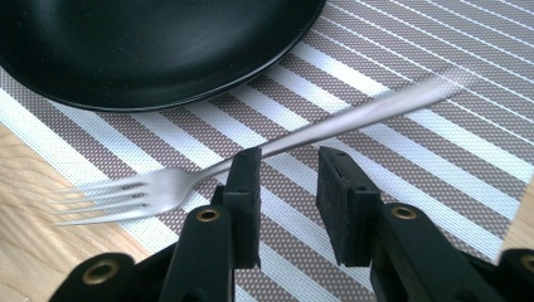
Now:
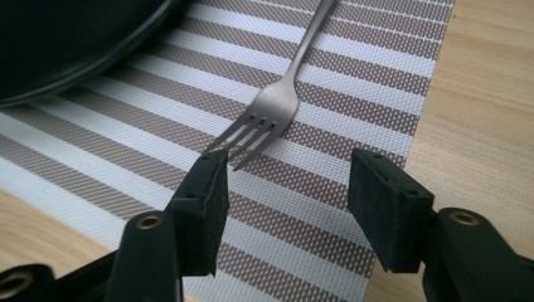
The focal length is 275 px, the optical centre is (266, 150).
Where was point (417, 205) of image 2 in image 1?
on the gripper
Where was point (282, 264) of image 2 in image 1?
out of view
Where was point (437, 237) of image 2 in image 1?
on the gripper
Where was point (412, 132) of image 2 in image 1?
[501, 235]
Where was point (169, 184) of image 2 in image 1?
hidden
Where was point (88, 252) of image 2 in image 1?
hidden
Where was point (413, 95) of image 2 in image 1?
[507, 196]
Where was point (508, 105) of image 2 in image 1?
out of view
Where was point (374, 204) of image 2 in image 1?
on the gripper
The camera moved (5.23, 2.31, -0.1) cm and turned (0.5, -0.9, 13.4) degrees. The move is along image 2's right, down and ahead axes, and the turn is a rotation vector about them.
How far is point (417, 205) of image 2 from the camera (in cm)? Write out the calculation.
In image 1: it moves with the camera, so can't triangulate
Estimated depth ≈ 6.7 cm
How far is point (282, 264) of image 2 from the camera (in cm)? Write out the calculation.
In image 1: out of view, so can't triangulate
Estimated depth ≈ 11.9 cm
